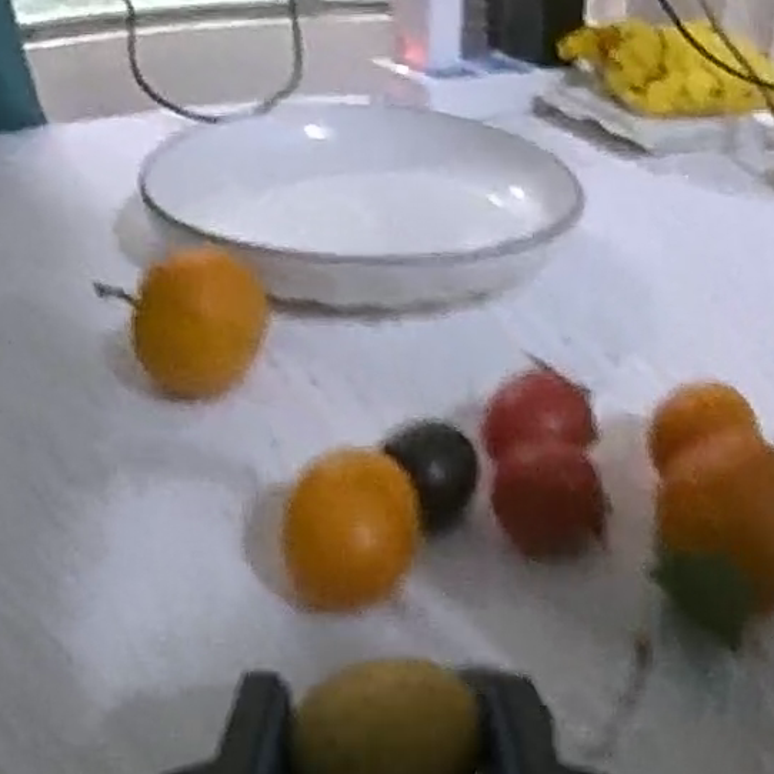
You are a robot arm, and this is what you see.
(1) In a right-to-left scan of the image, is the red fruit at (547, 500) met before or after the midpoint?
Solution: before
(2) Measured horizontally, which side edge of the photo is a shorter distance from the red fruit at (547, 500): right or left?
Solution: right
